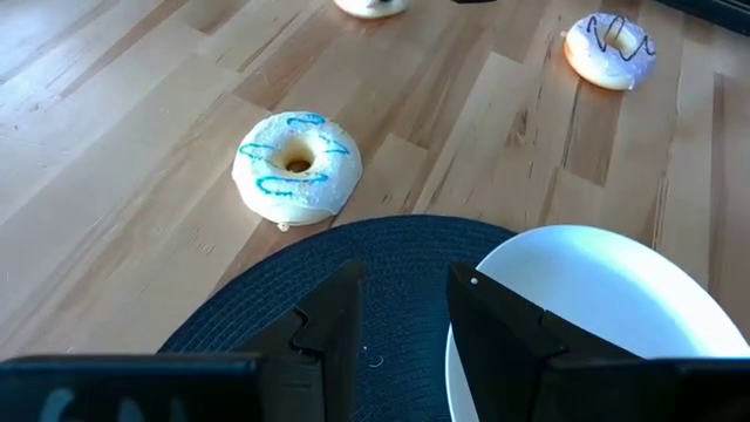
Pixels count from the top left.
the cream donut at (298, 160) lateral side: Left
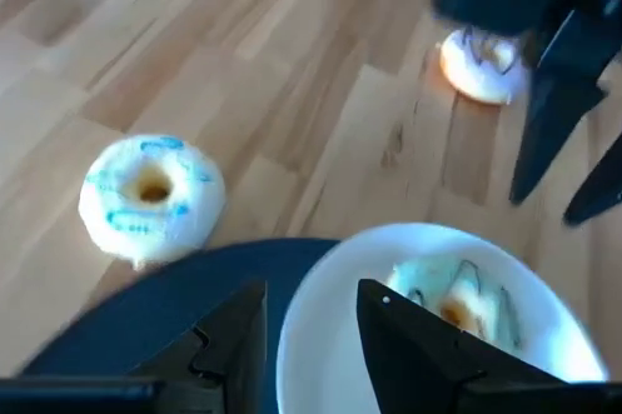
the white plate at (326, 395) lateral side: Right
